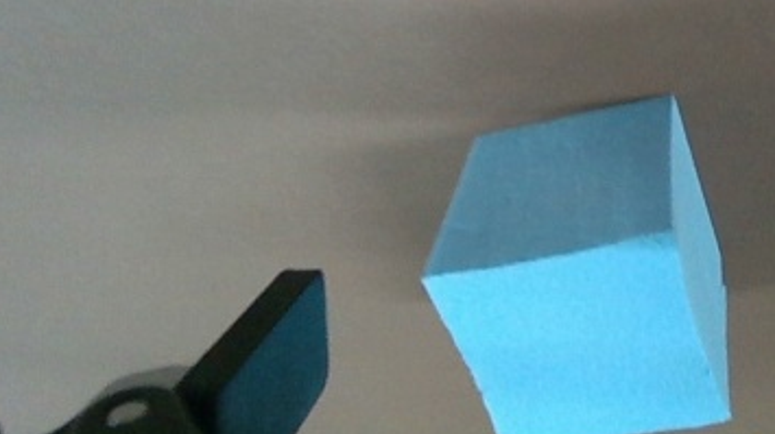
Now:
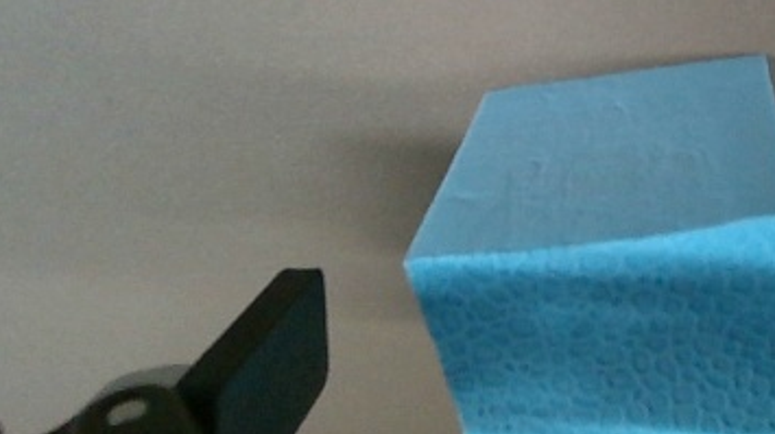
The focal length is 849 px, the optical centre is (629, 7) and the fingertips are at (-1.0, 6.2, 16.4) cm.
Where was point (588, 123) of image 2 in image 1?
[545, 162]
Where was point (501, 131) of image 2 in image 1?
[486, 172]
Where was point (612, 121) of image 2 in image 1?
[561, 160]
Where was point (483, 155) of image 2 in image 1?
[473, 193]
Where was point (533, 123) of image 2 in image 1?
[508, 164]
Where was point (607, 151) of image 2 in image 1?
[556, 185]
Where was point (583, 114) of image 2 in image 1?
[542, 155]
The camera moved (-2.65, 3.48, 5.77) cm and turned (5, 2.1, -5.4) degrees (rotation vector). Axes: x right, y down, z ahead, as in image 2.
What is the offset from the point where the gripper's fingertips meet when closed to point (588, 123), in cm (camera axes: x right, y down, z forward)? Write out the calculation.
Same point in image 1: (545, 162)
Lens distortion: small
Without the rotation = (545, 162) rotated by (-5, -2.1, 5.4) degrees = (493, 230)
Disparity in y = 230 - 123 = 107 px
Pixels from centre = 230 - 7 = 223 px
Depth = (focal length * move down - pixels from centre * move ahead) / disparity = (849 * 3.48 - 223 * 5.77) / 107 = (2954.52 - 1286.71) / 107 = 1667.81 / 107 = 15.6 cm
Right of the camera = (x - centre x) * depth / focal length = (588 - 629) * 15.6 / 849 = -0.8 cm
Down from the camera = (y - centre y) * depth / focal length = (123 - 7) * 15.6 / 849 = 2.1 cm
Offset = (right, down, depth) - fingertips = (-0.8, 2.1, 15.6) - (-1.0, 6.2, 16.4) = (0.2, -4.1, -0.8) cm
Would the fingertips close on that exact spot? no
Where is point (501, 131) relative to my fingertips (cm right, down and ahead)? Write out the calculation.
Same point in image 1: (486, 172)
Lens distortion: small
Without the rotation = (486, 172) rotated by (-5, -2.1, 5.4) degrees = (432, 236)
Disparity in y = 236 - 131 = 105 px
Pixels from centre = 236 - 7 = 229 px
Depth = (focal length * move down - pixels from centre * move ahead) / disparity = (849 * 3.48 - 229 * 5.77) / 105 = (2954.52 - 1321.33) / 105 = 1633.19 / 105 = 15.6 cm
Right of the camera = (x - centre x) * depth / focal length = (501 - 629) * 15.6 / 849 = -2.4 cm
Down from the camera = (y - centre y) * depth / focal length = (131 - 7) * 15.6 / 849 = 2.3 cm
Offset = (right, down, depth) - fingertips = (-2.4, 2.3, 15.6) - (-1.0, 6.2, 16.4) = (-1.4, -3.9, -0.8) cm
Would the fingertips close on that exact spot? no
